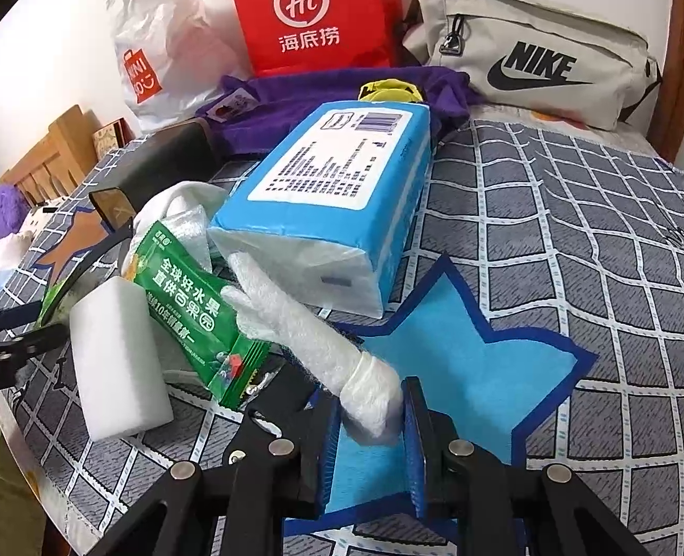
[request] Has the surface at (330, 216) got more than 6.6 cm of space between it and the camera? Return a boolean.
[reply] true
[request] does the camera sit more than 30 cm from the surface at (130, 473)
Return a boolean.
[reply] false
[request] Estimate depth: the surface at (462, 225). Use a full sentence.
[reply] The depth of the surface at (462, 225) is 20.3 cm.
[request] How much more depth does the surface at (582, 214) have than the surface at (302, 209)? Use a full sentence.
[reply] The depth of the surface at (582, 214) minus the depth of the surface at (302, 209) comes out to 4.3 cm.
[request] Work out which of the surface at (525, 396) and the surface at (195, 205) is closer to the camera. Use a full sentence.
[reply] Between the surface at (525, 396) and the surface at (195, 205), the one that comes first in depth is the surface at (525, 396).
[request] What's the 3D distance the surface at (195, 205) to the surface at (525, 396)? Use a full sentence.
[reply] Between the surface at (195, 205) and the surface at (525, 396), the distance is 22.4 cm.
